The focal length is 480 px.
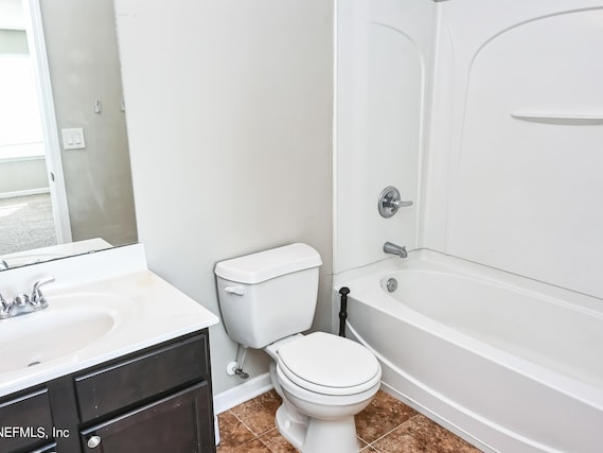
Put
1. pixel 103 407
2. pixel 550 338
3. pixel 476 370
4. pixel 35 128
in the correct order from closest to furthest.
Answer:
pixel 103 407 < pixel 35 128 < pixel 476 370 < pixel 550 338

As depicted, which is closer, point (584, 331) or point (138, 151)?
point (138, 151)

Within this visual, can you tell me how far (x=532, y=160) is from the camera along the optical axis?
232 centimetres

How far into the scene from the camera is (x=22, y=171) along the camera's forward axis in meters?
1.59

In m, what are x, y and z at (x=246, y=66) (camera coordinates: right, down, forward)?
(-0.23, -0.66, 1.98)

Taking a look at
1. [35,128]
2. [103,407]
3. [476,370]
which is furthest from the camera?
[476,370]

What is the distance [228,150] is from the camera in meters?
2.00

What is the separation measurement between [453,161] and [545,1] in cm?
84

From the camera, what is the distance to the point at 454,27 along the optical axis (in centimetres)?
249

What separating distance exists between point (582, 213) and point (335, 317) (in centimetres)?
127

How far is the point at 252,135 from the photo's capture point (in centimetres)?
207

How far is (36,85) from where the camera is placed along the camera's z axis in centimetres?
158

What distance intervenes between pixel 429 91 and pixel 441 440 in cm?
175

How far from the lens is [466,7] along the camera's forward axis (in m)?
2.42

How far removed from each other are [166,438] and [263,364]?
973 millimetres

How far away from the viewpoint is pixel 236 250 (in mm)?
2137

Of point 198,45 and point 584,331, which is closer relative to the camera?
point 198,45

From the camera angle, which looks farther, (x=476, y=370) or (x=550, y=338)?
(x=550, y=338)

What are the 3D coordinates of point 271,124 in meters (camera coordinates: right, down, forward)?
(-0.13, -0.45, 2.12)

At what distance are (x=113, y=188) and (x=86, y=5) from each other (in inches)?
24.7

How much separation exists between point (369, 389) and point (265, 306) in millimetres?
545

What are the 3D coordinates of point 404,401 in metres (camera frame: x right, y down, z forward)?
(0.49, 0.84, 2.31)

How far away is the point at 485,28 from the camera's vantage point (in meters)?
2.37
